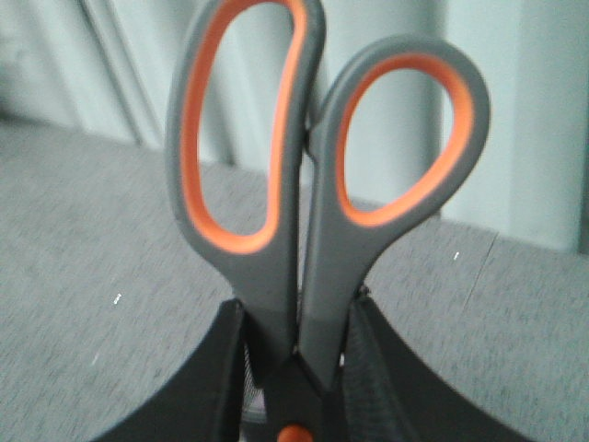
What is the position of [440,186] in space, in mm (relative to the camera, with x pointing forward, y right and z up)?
(123, 39, 7)

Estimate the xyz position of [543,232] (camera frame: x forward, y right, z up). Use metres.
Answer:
(0.437, 0.236, -0.020)

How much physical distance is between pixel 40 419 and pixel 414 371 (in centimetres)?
39.2

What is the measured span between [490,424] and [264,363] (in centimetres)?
6.1

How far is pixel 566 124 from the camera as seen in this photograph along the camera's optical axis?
373 mm

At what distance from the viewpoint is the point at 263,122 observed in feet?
1.77

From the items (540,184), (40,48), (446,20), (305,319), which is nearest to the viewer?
(305,319)

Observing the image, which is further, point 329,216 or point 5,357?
point 5,357

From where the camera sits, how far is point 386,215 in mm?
122

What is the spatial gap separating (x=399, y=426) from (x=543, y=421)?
309 mm

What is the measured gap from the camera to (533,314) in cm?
37.5

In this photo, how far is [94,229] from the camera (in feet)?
1.86

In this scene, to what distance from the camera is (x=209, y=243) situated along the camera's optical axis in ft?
0.36

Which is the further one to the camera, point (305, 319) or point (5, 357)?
point (5, 357)

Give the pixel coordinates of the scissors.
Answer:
[313, 184]

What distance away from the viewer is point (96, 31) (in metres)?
0.63

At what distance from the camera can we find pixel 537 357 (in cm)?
34.4

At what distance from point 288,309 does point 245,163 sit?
549mm
